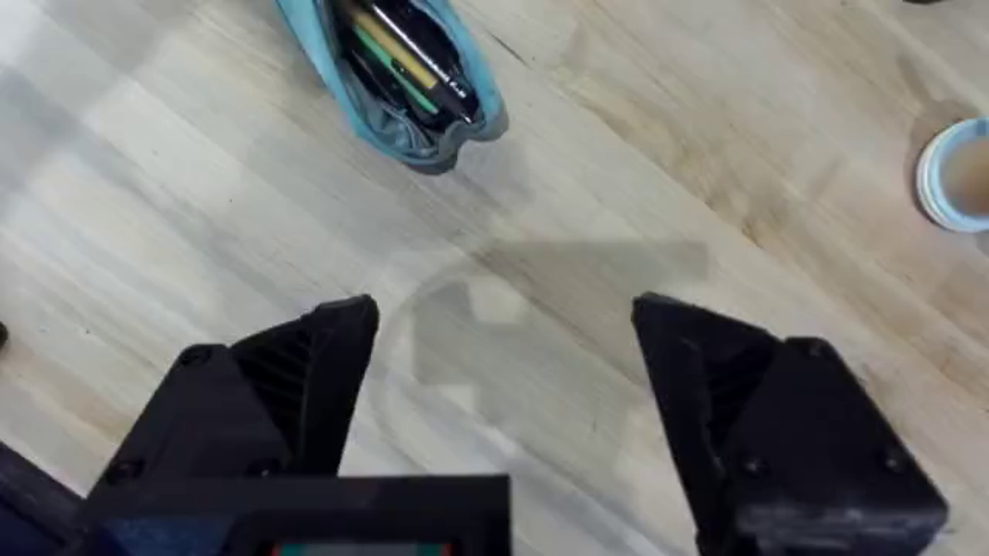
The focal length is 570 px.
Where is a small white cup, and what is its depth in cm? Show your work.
Pixel: (952, 210)
Edge pixels: (952, 125), (952, 230)
Span in the image = 230 - 125 = 105 px
Real span ≈ 7.5 cm
Distance from the camera = focal length · real span / span in the image = 570 · 7.5 / 105 = 40.7 cm
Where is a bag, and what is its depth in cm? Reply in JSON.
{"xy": [421, 145], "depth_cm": 35.9}
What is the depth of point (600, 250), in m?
0.415
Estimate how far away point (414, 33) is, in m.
0.366
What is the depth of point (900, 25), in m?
0.413
